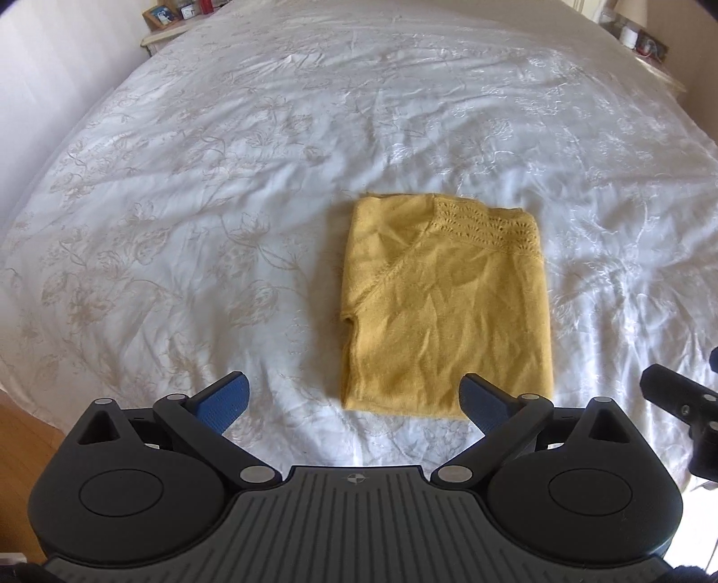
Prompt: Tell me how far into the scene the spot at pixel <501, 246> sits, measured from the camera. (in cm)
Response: 30.6 cm.

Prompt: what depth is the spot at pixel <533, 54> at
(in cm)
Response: 54.1 cm.

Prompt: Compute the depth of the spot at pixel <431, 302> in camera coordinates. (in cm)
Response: 28.7 cm.

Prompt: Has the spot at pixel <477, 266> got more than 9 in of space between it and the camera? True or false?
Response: True.

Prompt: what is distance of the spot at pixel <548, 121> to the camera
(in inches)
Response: 16.1 in.

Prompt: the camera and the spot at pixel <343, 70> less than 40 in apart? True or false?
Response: True.

